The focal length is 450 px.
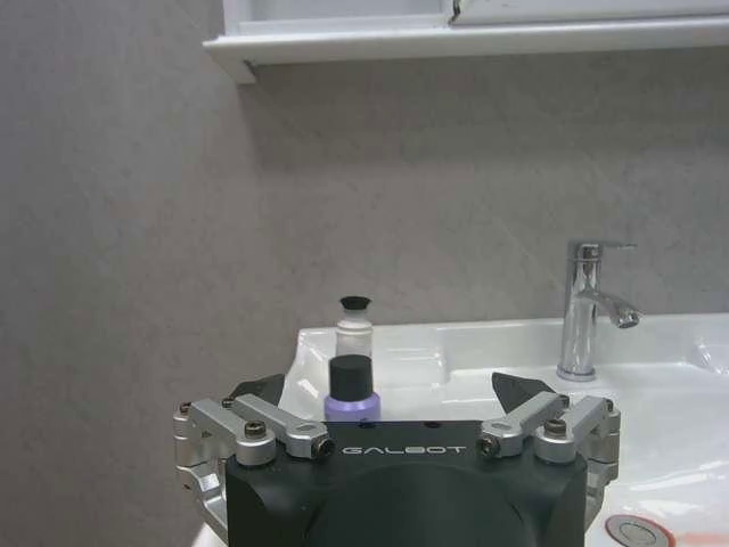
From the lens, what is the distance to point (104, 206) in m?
0.67

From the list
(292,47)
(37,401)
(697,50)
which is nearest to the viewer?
(292,47)

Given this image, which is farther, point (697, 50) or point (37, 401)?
point (37, 401)

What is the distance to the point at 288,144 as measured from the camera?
2.141 ft

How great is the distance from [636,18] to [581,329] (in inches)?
15.22

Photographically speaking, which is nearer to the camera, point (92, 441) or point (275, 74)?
point (275, 74)

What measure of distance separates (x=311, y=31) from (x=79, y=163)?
40.4cm

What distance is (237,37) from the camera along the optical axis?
523 millimetres

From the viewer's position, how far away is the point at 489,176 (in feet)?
2.15

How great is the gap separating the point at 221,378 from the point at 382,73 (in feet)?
1.70

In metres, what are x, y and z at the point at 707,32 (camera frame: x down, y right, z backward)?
(-0.294, 0.407, -0.530)

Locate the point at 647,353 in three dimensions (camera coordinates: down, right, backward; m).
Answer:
(0.111, 0.417, -0.659)

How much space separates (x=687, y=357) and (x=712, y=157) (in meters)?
0.30

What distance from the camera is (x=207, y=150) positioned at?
2.151ft

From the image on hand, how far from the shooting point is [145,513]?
732 millimetres

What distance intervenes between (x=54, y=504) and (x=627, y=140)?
1.07m

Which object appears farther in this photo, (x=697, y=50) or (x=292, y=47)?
(x=697, y=50)

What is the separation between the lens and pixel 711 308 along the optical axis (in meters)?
0.68

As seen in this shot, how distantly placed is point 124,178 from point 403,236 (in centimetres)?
42.5

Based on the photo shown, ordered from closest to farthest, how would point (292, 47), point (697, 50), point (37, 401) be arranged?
point (292, 47) → point (697, 50) → point (37, 401)

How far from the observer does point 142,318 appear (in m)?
0.69

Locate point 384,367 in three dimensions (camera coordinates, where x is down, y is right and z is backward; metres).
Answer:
(0.125, 0.025, -0.631)

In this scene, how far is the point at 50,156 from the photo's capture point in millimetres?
659
